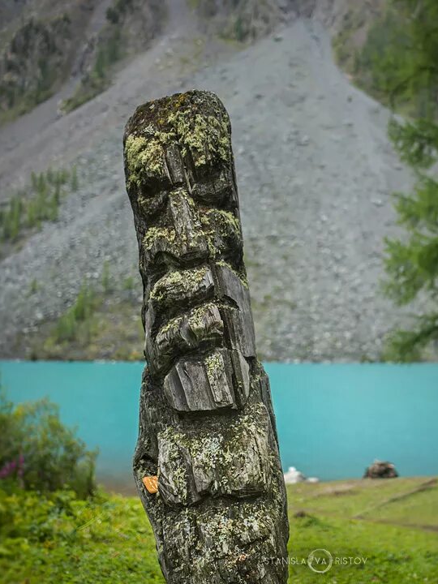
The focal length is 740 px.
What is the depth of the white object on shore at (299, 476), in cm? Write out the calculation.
Edge pixels: (283, 478), (318, 478)
Physical size ≈ 32.4 cm
Size in pixels = 318 − 283 = 35 px
Depth = focal length × physical size ÷ size in pixels = 740 × 32.4 ÷ 35 = 685.0 cm
